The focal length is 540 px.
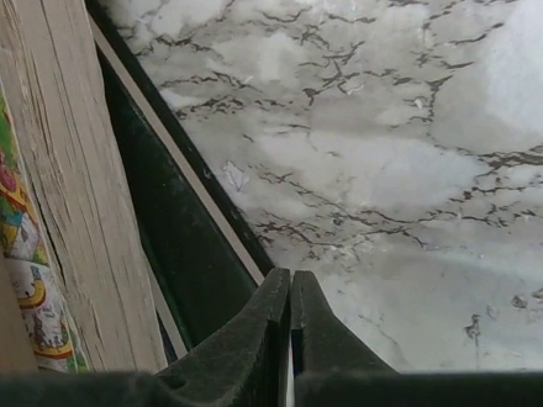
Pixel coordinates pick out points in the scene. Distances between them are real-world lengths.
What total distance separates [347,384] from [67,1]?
17.4 cm

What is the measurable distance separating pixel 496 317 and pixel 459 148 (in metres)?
0.06

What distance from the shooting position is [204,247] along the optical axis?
191mm

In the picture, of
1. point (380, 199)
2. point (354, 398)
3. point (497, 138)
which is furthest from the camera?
point (380, 199)

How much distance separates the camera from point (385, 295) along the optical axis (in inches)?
7.16

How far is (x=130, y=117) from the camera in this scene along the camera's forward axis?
196 mm

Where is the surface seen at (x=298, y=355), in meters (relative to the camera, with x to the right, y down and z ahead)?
(0.004, 0.024, 0.085)

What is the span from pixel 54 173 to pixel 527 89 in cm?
14.0

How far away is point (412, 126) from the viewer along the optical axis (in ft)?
0.54

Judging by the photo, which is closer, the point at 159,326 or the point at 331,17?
the point at 331,17

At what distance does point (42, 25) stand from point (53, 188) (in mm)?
49

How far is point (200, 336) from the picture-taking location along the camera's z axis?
198 millimetres

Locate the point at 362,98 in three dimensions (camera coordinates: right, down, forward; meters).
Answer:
(0.030, -0.034, 0.172)

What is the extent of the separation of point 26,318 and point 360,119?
12.9 cm

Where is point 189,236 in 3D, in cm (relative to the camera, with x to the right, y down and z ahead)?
(-2.9, 1.2, 19.3)

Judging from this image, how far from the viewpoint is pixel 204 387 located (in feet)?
0.23

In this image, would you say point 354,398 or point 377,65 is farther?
point 377,65

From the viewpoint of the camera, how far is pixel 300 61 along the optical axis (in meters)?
0.18

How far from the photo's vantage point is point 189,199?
19.1 centimetres

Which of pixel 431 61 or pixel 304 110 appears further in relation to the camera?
pixel 304 110

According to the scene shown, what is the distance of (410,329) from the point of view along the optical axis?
0.18 meters

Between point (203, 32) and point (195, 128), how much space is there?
0.114ft

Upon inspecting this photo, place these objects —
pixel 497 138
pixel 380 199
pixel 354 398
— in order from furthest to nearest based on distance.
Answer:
pixel 380 199, pixel 497 138, pixel 354 398
